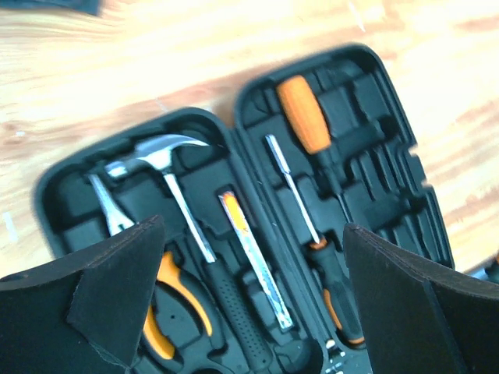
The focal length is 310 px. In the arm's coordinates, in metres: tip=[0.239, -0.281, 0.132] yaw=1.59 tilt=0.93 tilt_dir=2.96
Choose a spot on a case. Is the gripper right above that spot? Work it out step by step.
Case: pixel (380, 177)
Going straight down, the gripper lands at: (223, 216)
Error right in the image ≈ 0.144 m
Error up in the image ≈ 0.036 m
Image right, in the arm's axes = (cos(yaw), sin(yaw)) = (cos(1.59), sin(1.59)) = (-0.019, 1.000)
Image up, in the arm's axes = (-sin(yaw), cos(yaw)) = (-1.000, -0.019)
Move = error right × image right + error up × image up = 0.144 × (-0.019, 1.000) + 0.036 × (-1.000, -0.019) = (-0.039, 0.143) m
New position = tip + move = (0.239, -0.281) + (-0.039, 0.143) = (0.200, -0.138) m
Distance to move = √((-0.039)² + 0.143²) = 0.148 m
Lined up (within 0.02 m)? 0.148 ≥ 0.02, so no
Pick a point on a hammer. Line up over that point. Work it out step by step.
Hammer: pixel (153, 152)
Going straight down, the gripper lands at: (223, 216)
Error right in the image ≈ -0.053 m
Error up in the image ≈ 0.047 m
Image right, in the arm's axes = (cos(yaw), sin(yaw)) = (cos(1.59), sin(1.59)) = (-0.019, 1.000)
Image up, in the arm's axes = (-sin(yaw), cos(yaw)) = (-1.000, -0.019)
Move = error right × image right + error up × image up = -0.053 × (-0.019, 1.000) + 0.047 × (-1.000, -0.019) = (-0.046, -0.054) m
New position = tip + move = (0.239, -0.281) + (-0.046, -0.054) = (0.193, -0.335) m
Distance to move = √((-0.046)² + (-0.054)²) = 0.071 m
Lined up before the move (within 0.02 m)? 0.071 ≥ 0.02, so no
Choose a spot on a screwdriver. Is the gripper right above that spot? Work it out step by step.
Screwdriver: pixel (338, 295)
Going straight down, the gripper lands at: (223, 216)
Error right in the image ≈ 0.100 m
Error up in the image ≈ -0.066 m
Image right, in the arm's axes = (cos(yaw), sin(yaw)) = (cos(1.59), sin(1.59)) = (-0.019, 1.000)
Image up, in the arm's axes = (-sin(yaw), cos(yaw)) = (-1.000, -0.019)
Move = error right × image right + error up × image up = 0.100 × (-0.019, 1.000) + (-0.066) × (-1.000, -0.019) = (0.064, 0.101) m
New position = tip + move = (0.239, -0.281) + (0.064, 0.101) = (0.303, -0.180) m
Distance to move = √(0.064² + 0.101²) = 0.120 m
Lined up (within 0.02 m)? 0.120 ≥ 0.02, so no
